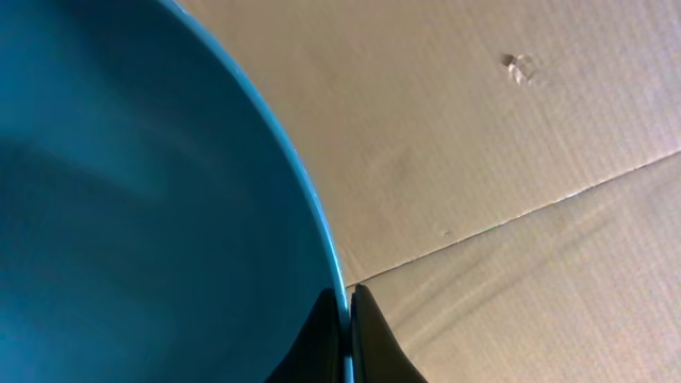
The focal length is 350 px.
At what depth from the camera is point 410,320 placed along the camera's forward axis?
333 mm

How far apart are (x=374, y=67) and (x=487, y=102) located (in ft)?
0.293

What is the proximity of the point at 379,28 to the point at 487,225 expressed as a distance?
0.179 metres

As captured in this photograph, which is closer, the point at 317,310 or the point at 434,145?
the point at 317,310

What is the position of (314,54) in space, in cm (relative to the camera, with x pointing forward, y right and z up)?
(27.3, -1.8, 10.7)

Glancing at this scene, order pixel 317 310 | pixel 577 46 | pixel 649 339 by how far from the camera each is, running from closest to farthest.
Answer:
1. pixel 317 310
2. pixel 577 46
3. pixel 649 339

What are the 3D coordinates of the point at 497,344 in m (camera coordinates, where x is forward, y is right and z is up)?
(0.321, 0.150, -0.144)

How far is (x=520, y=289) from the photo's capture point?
0.982ft

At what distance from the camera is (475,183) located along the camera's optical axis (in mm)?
278

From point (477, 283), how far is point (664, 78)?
20.0 cm

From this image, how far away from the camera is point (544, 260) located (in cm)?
28.7

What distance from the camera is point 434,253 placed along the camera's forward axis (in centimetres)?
30.6

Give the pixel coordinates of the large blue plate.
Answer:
(139, 213)

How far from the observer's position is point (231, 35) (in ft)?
0.927

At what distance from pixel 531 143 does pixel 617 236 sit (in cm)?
10.3

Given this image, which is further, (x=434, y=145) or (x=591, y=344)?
(x=591, y=344)

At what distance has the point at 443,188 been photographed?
0.285m

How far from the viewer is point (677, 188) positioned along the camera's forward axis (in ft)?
0.820
